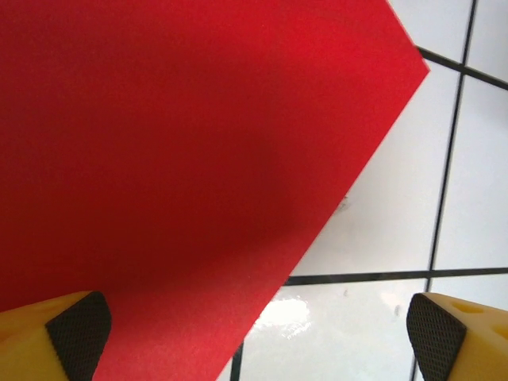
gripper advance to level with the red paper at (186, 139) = 0.027 m
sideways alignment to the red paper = left 0.022 m
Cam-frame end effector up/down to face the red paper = up
